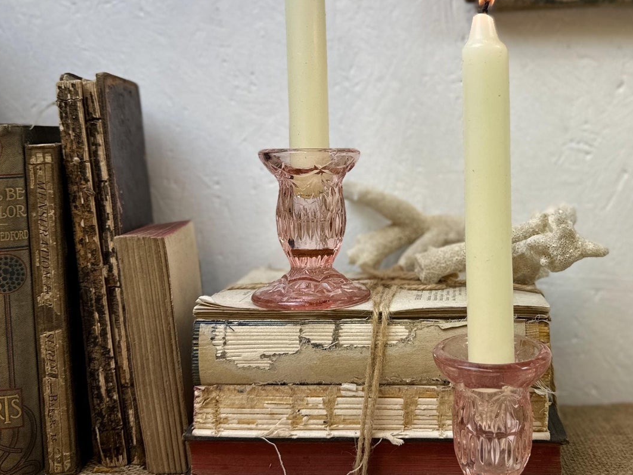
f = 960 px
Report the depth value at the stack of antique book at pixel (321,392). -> 502 mm
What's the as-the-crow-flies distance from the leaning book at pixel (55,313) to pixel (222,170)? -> 158 mm
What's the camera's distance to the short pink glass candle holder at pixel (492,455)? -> 449 mm
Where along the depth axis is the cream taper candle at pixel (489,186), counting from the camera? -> 427 mm
